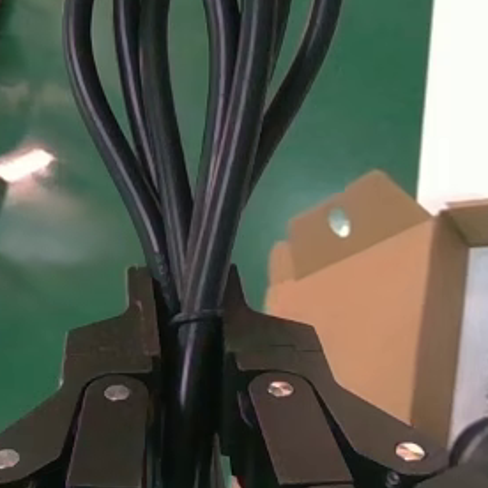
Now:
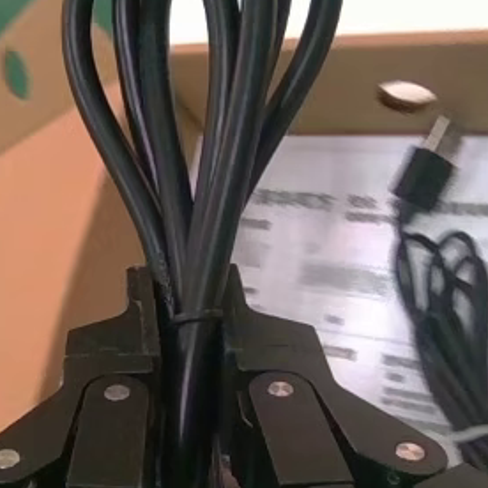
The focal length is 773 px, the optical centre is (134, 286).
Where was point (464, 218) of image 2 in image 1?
out of view
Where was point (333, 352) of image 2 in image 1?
out of view
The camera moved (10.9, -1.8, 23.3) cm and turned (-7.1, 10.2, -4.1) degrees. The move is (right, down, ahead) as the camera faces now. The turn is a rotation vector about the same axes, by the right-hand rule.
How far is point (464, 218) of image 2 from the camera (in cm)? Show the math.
Match in image 1: out of view, so can't triangulate
Depth ≈ 25.4 cm
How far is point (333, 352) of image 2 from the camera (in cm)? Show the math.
Match in image 1: out of view, so can't triangulate
Depth ≈ 26.2 cm
